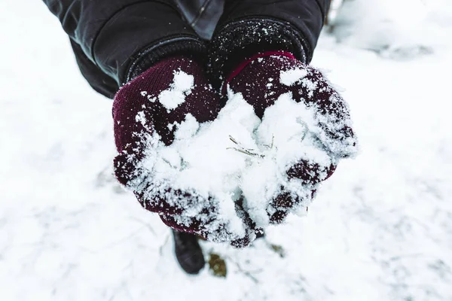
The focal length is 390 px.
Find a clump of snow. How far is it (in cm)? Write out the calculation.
Position in the image: (239, 159)
Edges: (131, 188), (337, 125)
Size in the image = √((337 - 131)² + (188 - 125)²) = 215 px
True size ≈ 18.6 cm
Depth = focal length · true size / size in the image = 390 · 18.6 / 215 = 33.7 cm
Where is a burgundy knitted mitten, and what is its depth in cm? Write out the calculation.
Position in the image: (158, 126)
Edges: (154, 65), (178, 229)
Size in the image = √((178 - 154)² + (229 - 65)²) = 166 px
True size ≈ 14.1 cm
Depth = focal length · true size / size in the image = 390 · 14.1 / 166 = 33.1 cm
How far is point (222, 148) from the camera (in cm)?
34.6
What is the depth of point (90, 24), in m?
0.38
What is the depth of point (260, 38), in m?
0.39
